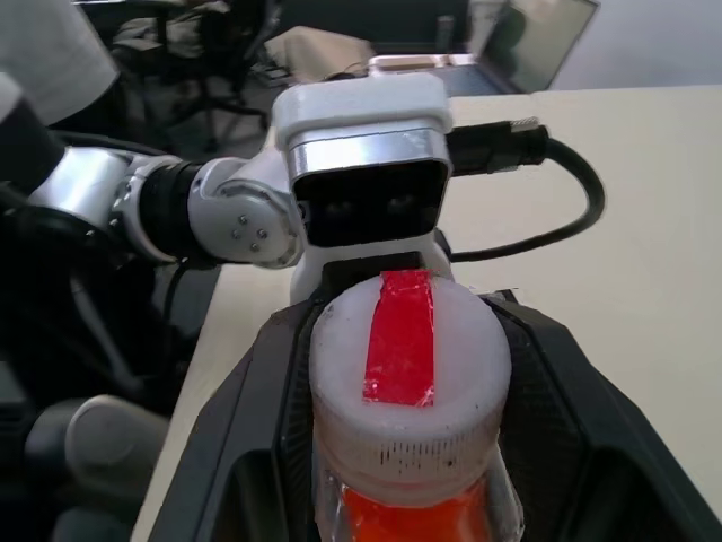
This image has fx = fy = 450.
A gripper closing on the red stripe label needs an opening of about 0.4 inches.
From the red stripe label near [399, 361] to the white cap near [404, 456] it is 0.6 inches.
